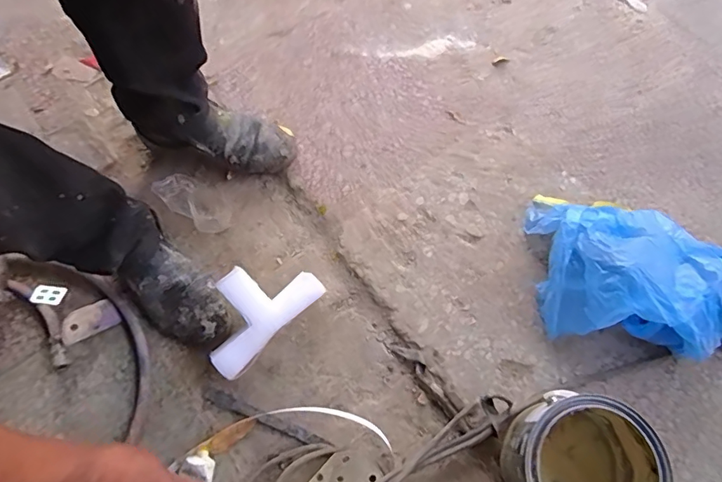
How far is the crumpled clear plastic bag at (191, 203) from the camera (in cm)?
75.2
